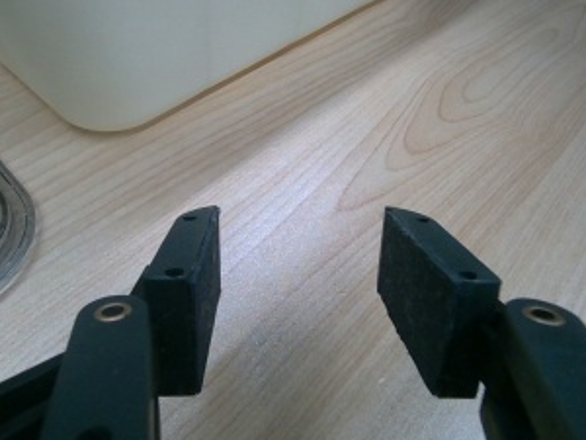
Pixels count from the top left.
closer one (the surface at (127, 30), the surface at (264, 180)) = The surface at (127, 30).
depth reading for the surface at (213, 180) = 156 mm.
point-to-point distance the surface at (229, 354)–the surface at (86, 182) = 83 mm.
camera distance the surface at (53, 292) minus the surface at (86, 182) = -27 mm.
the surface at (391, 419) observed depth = 113 mm.
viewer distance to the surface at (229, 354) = 118 mm.
